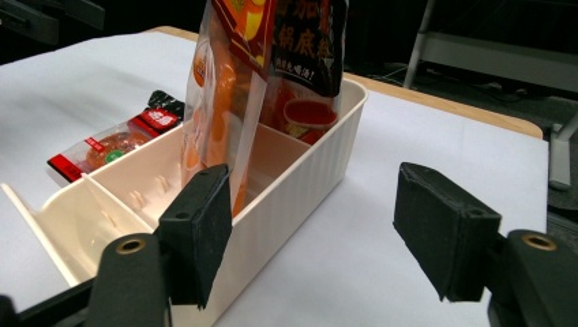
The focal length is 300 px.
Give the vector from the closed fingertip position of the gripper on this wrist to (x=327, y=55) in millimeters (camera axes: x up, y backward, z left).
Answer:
(79, -87, -18)

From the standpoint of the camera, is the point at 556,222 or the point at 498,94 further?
the point at 498,94

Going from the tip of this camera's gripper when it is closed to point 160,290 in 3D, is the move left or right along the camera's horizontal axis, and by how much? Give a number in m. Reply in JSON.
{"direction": "left", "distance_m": 0.032}

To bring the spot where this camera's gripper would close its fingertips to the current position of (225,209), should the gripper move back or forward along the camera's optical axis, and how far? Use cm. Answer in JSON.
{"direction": "back", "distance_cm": 2.1}

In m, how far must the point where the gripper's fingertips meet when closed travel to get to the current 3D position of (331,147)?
0.111

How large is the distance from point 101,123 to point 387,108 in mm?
372

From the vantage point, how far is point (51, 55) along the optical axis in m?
0.533

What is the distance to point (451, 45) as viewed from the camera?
1503 millimetres

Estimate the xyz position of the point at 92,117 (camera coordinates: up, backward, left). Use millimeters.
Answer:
(59, -380, 254)

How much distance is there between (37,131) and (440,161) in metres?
0.472

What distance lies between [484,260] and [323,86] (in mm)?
163

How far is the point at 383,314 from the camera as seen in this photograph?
0.201 meters

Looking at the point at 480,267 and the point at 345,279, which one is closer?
the point at 480,267

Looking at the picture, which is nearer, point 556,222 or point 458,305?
point 458,305

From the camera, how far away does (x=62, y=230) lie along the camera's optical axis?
0.205 meters

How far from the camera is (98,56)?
1.736ft

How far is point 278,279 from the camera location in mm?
218

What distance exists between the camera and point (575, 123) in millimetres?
1342

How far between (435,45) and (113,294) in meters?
1.809

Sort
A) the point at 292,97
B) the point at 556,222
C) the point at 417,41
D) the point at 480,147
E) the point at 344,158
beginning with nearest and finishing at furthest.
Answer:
1. the point at 292,97
2. the point at 344,158
3. the point at 480,147
4. the point at 556,222
5. the point at 417,41

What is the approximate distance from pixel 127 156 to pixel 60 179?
0.372 feet

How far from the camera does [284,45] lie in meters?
0.224

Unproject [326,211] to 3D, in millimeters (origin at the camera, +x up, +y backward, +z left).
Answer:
(-44, -267, -34)

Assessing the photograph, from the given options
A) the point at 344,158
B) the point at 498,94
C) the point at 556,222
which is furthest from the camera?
the point at 498,94

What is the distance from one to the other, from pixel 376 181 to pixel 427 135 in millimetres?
111

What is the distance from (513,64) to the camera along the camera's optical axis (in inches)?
55.31

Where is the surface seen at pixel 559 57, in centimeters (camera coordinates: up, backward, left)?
(46.8, -130.8, -120.2)
